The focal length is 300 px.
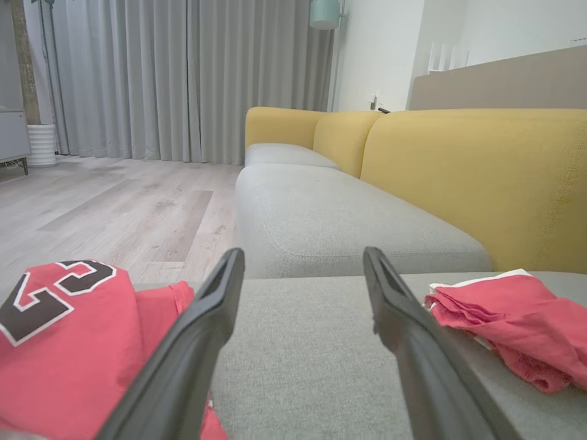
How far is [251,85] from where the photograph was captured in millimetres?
3384

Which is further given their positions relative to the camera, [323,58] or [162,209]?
[323,58]

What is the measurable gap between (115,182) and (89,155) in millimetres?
1401

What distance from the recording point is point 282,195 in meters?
0.90

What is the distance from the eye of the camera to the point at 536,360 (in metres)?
0.24

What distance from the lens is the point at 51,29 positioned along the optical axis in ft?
9.62

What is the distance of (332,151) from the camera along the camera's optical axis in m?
2.15

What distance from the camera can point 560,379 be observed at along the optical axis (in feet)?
0.73

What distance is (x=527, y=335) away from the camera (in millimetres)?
221

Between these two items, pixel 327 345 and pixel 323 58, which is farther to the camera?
pixel 323 58

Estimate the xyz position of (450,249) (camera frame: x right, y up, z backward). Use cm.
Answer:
(36.4, -6.7, -67.4)

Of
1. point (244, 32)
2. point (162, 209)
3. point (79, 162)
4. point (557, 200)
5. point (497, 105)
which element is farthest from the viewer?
point (244, 32)

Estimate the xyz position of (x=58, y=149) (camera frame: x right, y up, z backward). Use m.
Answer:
(-2.541, 0.765, -3.263)

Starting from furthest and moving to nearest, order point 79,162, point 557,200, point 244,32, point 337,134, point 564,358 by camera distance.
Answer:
1. point 244,32
2. point 79,162
3. point 337,134
4. point 557,200
5. point 564,358

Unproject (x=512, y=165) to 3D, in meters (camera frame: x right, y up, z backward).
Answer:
(0.535, 0.133, -0.711)

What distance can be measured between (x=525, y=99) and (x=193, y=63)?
3.15 metres

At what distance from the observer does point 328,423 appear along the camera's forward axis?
20.1cm

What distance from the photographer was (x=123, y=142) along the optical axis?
11.012ft

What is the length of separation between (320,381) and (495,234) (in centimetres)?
71.1

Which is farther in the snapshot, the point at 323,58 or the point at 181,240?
the point at 323,58

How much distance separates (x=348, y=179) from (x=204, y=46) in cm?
280.9

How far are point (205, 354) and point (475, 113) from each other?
1088 millimetres

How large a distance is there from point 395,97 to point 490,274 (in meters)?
1.71
